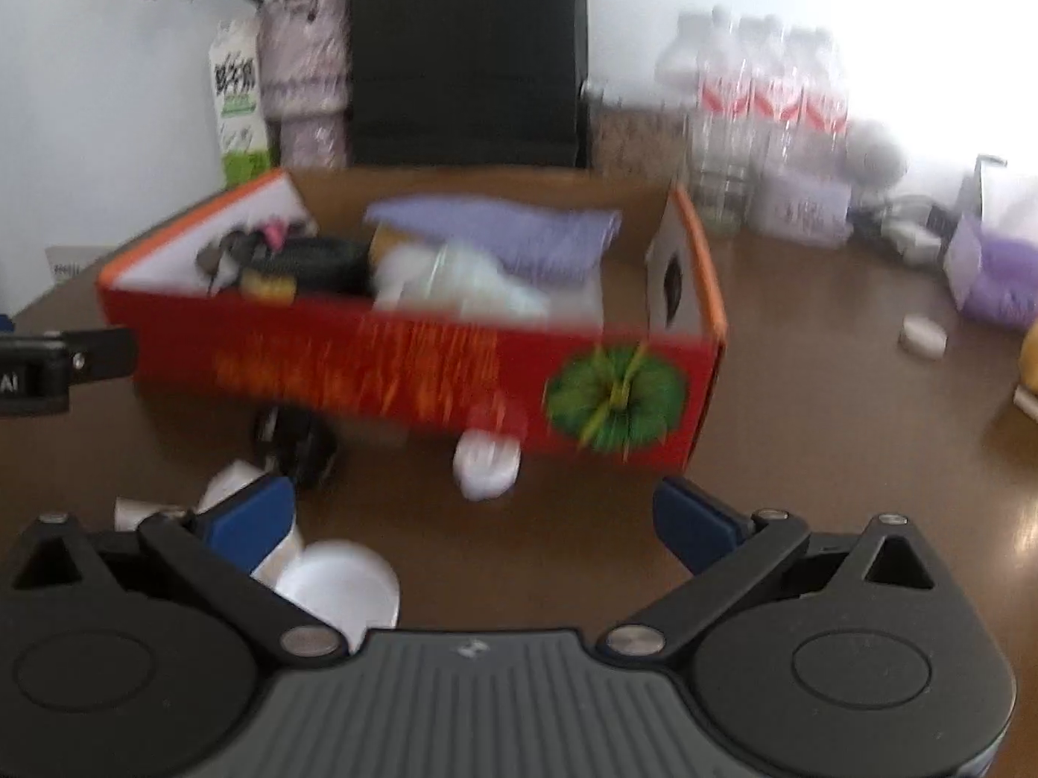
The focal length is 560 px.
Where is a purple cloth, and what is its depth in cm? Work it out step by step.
Position in the image: (537, 244)
Edges: (392, 227), (606, 249)
Size in pixels = √((606 − 392)² + (249 − 227)²) = 215 px
Real size ≈ 12.7 cm
Depth = focal length × real size ÷ size in pixels = 560 × 12.7 ÷ 215 = 33.1 cm
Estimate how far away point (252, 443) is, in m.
0.252
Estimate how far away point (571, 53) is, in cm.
48.2
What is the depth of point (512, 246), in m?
0.318
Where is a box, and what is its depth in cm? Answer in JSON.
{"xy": [624, 389], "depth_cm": 21.5}
